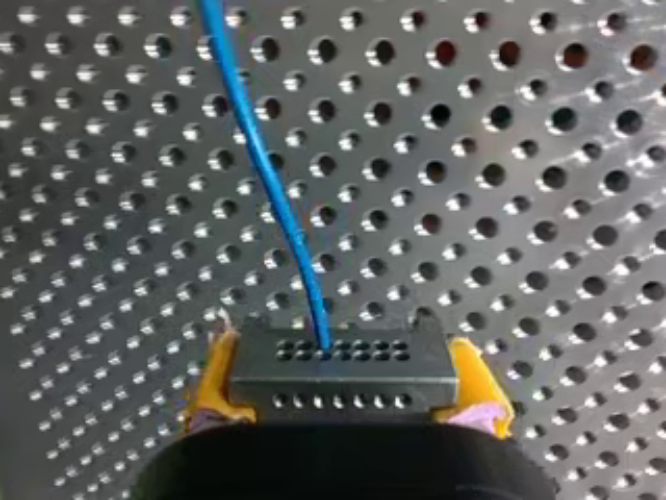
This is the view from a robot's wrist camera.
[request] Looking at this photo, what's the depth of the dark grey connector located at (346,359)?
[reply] The depth of the dark grey connector located at (346,359) is 115 millimetres.
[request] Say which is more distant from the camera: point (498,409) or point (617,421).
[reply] Seen from the camera, of point (498,409) and point (617,421) the further one is point (617,421).
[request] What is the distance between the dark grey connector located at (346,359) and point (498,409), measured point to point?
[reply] The distance from the dark grey connector located at (346,359) to point (498,409) is 29 millimetres.
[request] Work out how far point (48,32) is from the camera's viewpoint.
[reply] The estimated depth of point (48,32) from the camera is 233 millimetres.
